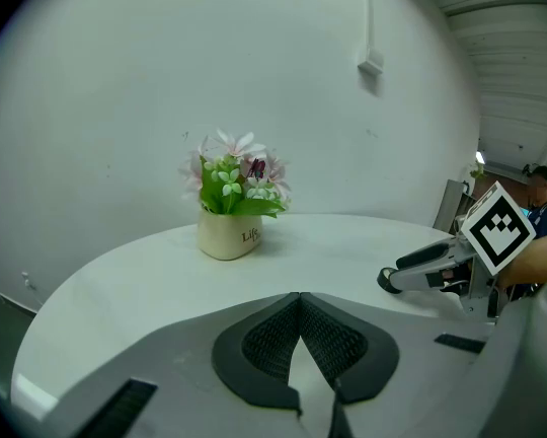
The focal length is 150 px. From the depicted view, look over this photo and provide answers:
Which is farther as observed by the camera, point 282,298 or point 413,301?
point 413,301

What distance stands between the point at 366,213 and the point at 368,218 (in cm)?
6.0

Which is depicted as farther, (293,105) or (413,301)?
(293,105)

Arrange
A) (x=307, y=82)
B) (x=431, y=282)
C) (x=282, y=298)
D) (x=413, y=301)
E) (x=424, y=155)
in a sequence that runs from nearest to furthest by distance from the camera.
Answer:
(x=282, y=298) < (x=431, y=282) < (x=413, y=301) < (x=307, y=82) < (x=424, y=155)

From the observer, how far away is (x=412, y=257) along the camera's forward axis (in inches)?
7.49

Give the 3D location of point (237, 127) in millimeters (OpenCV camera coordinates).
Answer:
(-97, -234, 359)

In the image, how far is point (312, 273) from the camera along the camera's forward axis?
234 mm

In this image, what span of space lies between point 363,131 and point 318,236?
15.94 inches

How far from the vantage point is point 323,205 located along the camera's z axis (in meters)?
0.501

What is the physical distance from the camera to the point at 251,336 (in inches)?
2.52

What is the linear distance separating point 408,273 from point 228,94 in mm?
512

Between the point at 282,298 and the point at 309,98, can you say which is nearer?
the point at 282,298

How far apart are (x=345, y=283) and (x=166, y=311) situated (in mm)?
248

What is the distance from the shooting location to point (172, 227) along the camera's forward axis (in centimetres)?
41.3

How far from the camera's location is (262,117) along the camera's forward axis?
1.182 ft

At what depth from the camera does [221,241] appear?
0.240m

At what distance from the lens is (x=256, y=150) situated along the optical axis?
0.182 metres

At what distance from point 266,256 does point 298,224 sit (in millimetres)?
169

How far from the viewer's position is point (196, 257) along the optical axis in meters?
0.254

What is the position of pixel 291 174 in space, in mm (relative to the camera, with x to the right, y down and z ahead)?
(51, -130, 438)

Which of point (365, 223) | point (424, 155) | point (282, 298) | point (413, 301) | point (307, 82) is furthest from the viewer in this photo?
point (424, 155)

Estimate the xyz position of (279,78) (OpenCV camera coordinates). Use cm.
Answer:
(0.3, -37.4, 32.4)

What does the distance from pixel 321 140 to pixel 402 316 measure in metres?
0.469
